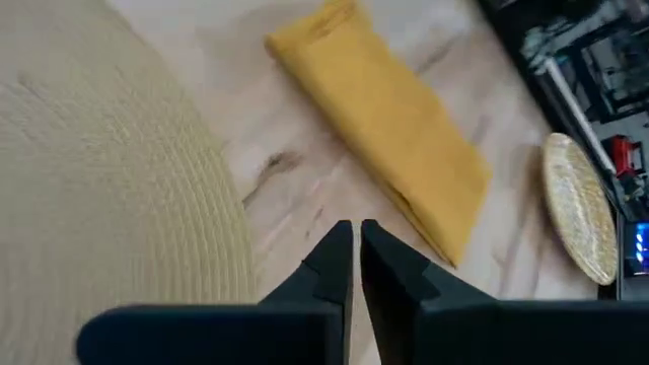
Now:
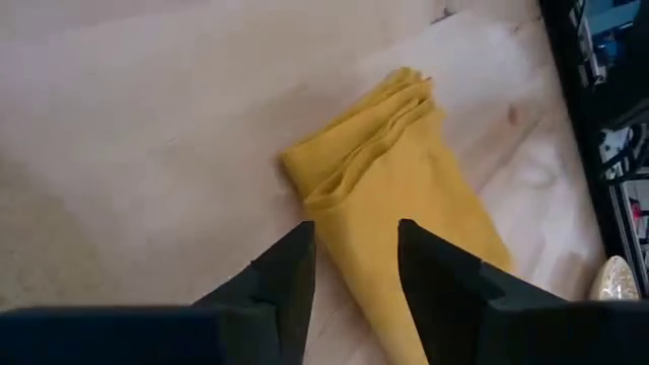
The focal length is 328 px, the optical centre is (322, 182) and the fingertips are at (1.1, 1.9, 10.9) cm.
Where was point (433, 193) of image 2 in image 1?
[376, 64]
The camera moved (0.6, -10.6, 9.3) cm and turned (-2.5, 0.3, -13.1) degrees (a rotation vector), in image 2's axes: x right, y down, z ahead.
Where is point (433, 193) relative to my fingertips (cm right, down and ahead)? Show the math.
In image 1: (376, 64)
Lens distortion: small
With the camera's turn undone = (376, 64) rotated by (2.5, -0.3, 13.1) degrees = (402, 63)
Shift in y = 63 - 193 = -130 px
Pixels from centre = 63 - 182 = -119 px
Depth = (focal length · move down - pixels from centre · move ahead) / shift = (328 · (-10.6) - (-119) · 9.3) / (-130) = (-3476.8 - (-1106.7)) / (-130) = -2370.1 / (-130) = 18.2 cm
Right of the camera = (x - centre x) · depth / focal length = (433 - 322) · 18.2 / 328 = 6.2 cm
Down from the camera = (y - centre y) · depth / focal length = (193 - 182) · 18.2 / 328 = 0.6 cm
Offset = (right, down, depth) - fingertips = (6.2, 0.6, 18.2) - (1.1, 1.9, 10.9) = (5.1, -1.3, 7.3) cm
Between the fingers? no
